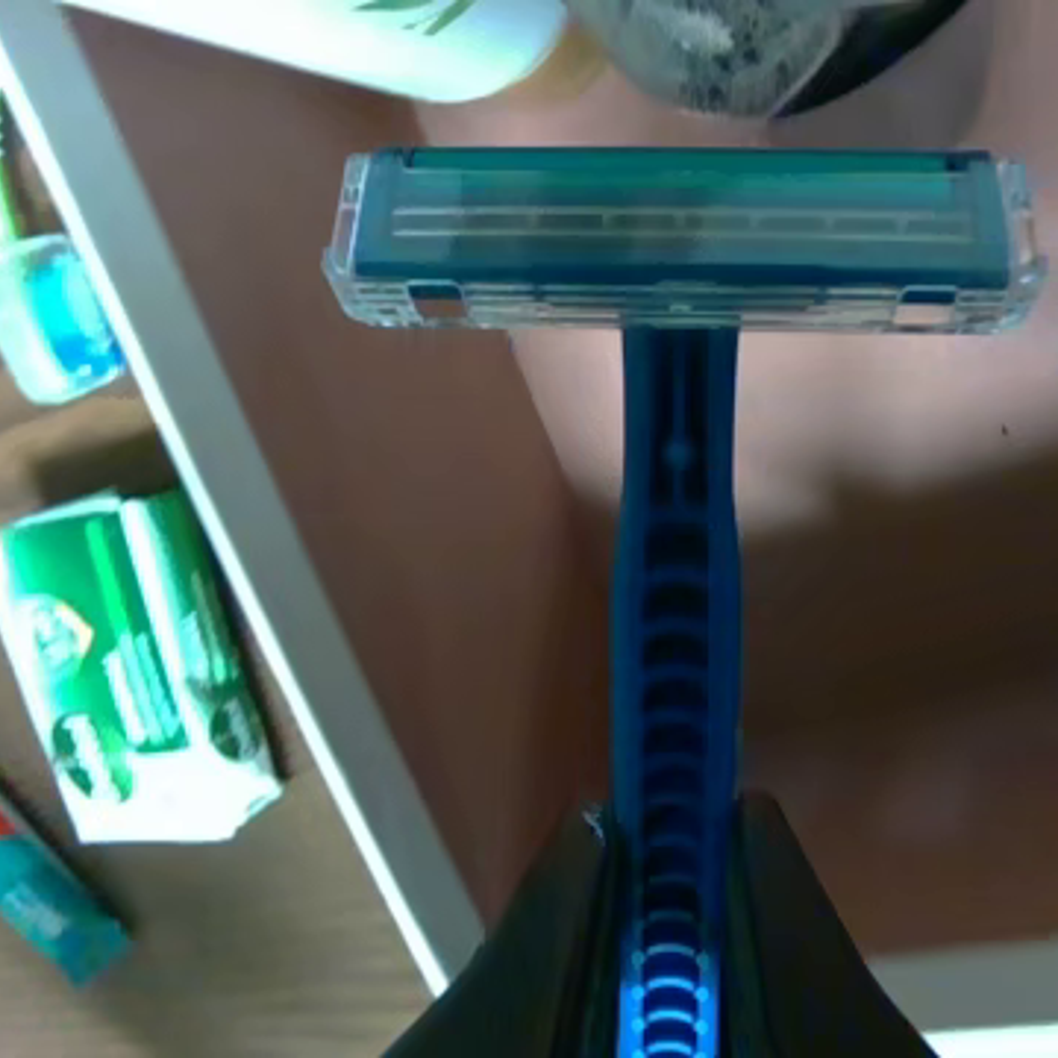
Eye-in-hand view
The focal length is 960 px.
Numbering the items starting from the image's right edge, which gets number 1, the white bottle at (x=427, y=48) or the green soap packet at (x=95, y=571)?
The white bottle

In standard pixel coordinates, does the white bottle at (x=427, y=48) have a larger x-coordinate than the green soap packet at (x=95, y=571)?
Yes

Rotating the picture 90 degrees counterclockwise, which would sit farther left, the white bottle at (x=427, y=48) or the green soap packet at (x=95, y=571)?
The white bottle

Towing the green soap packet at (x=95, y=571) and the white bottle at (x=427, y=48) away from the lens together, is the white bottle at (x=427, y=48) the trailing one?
Yes

